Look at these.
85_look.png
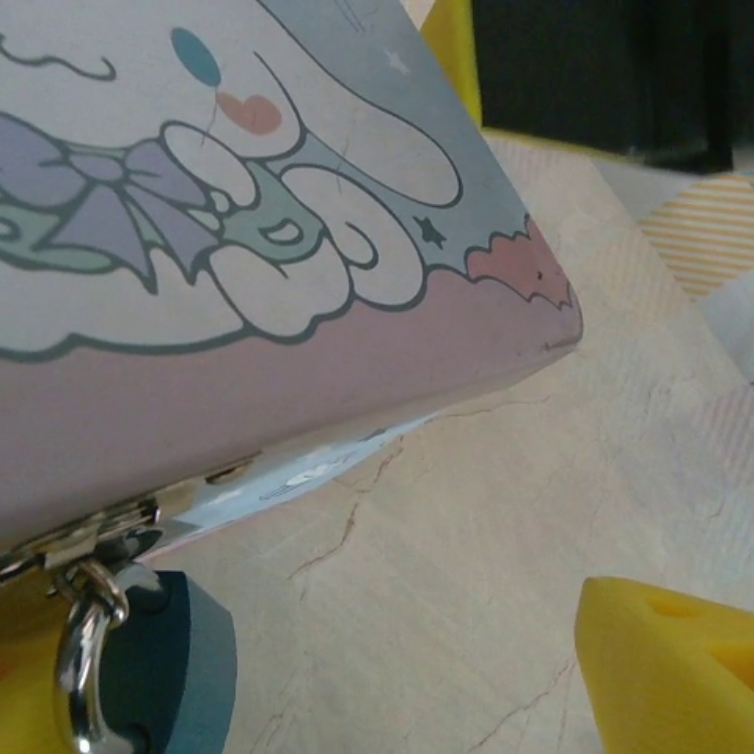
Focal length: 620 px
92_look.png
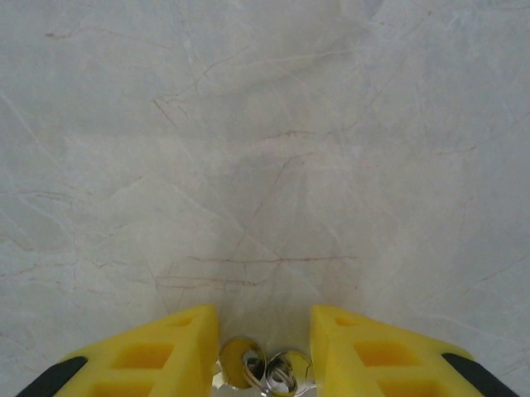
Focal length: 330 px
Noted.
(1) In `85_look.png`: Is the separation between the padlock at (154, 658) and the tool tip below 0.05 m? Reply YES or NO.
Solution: YES
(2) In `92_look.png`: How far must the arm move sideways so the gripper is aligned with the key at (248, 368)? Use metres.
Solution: I'd say 0.004 m to the left.
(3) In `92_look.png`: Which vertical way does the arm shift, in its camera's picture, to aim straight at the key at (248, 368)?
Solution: Shift down, then it points at the key at (248, 368).
